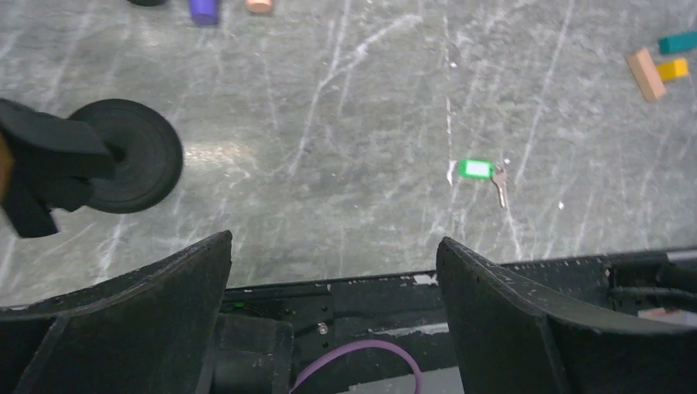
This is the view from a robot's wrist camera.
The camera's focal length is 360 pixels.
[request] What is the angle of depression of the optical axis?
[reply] 75°
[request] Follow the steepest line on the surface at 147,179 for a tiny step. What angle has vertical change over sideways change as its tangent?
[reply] 3°
